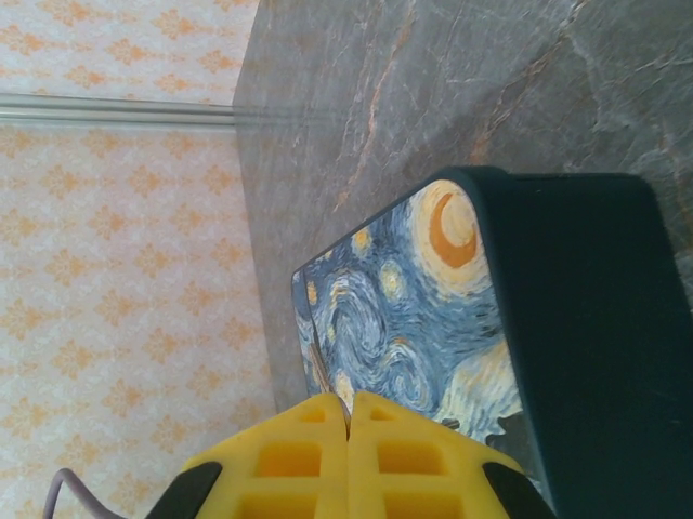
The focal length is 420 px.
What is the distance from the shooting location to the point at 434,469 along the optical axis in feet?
0.235

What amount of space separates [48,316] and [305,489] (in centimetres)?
74.0

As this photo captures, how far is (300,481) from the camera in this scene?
6.0cm

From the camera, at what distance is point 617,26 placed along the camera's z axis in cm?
14.2

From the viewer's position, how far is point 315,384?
23.3cm

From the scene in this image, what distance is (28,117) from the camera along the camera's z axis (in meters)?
0.667

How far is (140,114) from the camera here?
726 mm

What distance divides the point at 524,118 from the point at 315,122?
24.9cm

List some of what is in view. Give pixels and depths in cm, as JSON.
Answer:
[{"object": "box lid", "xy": [412, 314], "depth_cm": 13.6}, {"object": "key", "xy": [321, 368], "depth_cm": 22.2}]

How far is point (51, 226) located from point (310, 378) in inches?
24.76

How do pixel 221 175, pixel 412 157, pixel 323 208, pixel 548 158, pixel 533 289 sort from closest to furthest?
pixel 533 289
pixel 548 158
pixel 412 157
pixel 323 208
pixel 221 175

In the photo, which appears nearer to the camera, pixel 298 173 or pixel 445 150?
pixel 445 150

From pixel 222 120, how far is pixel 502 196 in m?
0.768

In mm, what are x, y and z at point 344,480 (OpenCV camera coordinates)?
(-1, 32, 60)

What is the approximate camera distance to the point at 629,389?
0.108 meters

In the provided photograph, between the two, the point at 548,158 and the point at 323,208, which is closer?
the point at 548,158

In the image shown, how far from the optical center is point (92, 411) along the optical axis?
25.07 inches

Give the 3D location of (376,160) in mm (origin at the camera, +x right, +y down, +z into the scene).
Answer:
(18, -68, 300)
